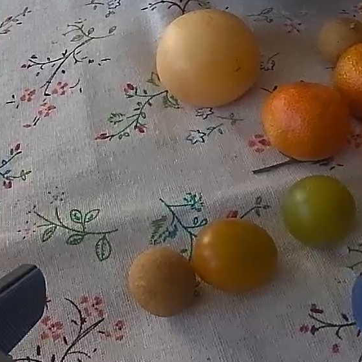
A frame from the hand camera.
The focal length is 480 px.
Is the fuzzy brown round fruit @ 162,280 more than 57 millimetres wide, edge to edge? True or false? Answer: false
